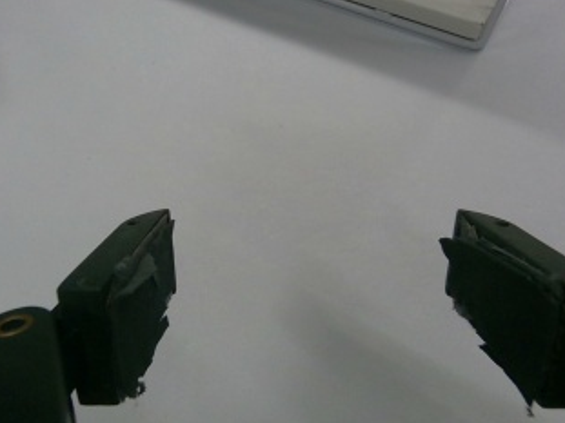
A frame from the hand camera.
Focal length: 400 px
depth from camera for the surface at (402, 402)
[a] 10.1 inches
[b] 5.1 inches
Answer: [b]
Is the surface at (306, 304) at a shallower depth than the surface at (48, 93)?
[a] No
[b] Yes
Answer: [b]
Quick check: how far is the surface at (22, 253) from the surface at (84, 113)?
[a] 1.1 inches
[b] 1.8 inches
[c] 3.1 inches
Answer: [c]
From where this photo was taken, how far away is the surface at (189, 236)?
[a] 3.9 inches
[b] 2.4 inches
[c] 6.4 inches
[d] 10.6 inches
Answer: [c]
